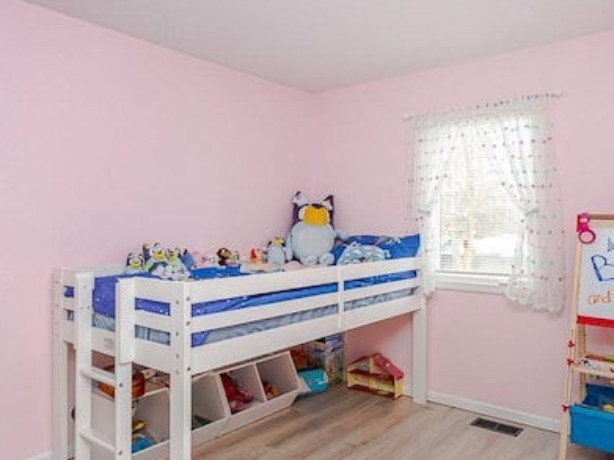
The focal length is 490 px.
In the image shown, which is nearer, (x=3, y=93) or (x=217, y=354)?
(x=217, y=354)

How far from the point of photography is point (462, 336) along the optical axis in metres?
3.33

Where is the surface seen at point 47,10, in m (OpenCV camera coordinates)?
(-1.32, -1.13, 2.63)

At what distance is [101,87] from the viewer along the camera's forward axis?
2.84 m

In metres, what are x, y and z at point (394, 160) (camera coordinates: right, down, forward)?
(0.67, -0.52, 3.68)

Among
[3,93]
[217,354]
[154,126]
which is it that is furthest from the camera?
[154,126]

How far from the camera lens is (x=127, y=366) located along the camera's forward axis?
2.18 metres

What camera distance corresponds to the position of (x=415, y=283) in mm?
3363

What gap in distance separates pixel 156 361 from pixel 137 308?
247 millimetres

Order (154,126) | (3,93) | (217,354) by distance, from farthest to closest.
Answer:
(154,126), (3,93), (217,354)

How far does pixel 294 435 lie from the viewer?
9.67 feet

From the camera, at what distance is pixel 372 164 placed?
3802 millimetres

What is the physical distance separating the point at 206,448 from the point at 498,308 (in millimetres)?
1994

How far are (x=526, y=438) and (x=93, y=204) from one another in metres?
2.85

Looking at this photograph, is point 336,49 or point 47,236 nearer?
point 47,236

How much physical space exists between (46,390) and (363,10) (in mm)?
2570

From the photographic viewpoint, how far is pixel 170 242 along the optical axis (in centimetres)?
318

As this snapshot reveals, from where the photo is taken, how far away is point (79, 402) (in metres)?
2.38

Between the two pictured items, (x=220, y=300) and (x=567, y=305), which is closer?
(x=220, y=300)

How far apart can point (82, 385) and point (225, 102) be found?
204 cm

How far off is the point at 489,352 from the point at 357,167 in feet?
5.58

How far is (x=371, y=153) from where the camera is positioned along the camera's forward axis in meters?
3.81

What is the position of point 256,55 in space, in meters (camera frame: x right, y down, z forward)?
(-0.32, -1.14, 3.26)
